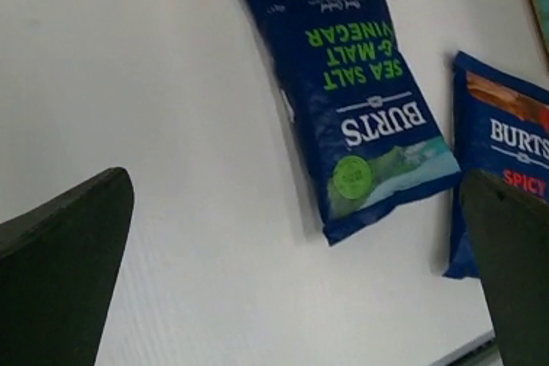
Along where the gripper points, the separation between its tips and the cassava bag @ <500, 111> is 244 millimetres.
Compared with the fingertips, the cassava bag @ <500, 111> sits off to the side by 172 millimetres right.
